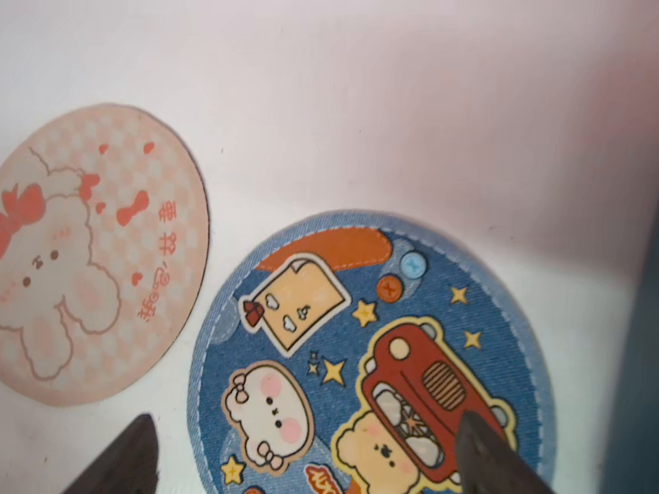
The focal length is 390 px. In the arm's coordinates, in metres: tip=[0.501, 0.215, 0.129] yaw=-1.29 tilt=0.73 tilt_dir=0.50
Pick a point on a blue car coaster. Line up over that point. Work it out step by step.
Blue car coaster: at (369, 348)
Where the gripper would land: (354, 374)
Offset right in the image: about 0.009 m
Offset up in the image: about 0.012 m
Image right, in the arm's axes = (cos(yaw), sin(yaw)) = (cos(-1.29), sin(-1.29)) = (0.277, -0.961)
Image up, in the arm's axes = (-sin(yaw), cos(yaw)) = (0.961, 0.277)
Move = offset right * image right + offset up * image up = 0.009 * (0.277, -0.961) + 0.012 * (0.961, 0.277) = (0.014, -0.005) m
Goal = tip + move = (0.501, 0.215) + (0.014, -0.005) = (0.515, 0.210) m
Length of the move = sqrt(0.014^2 + (-0.005)^2) = 0.015 m
Lined up already (within 0.02 m)? 0.015 < 0.02, so yes
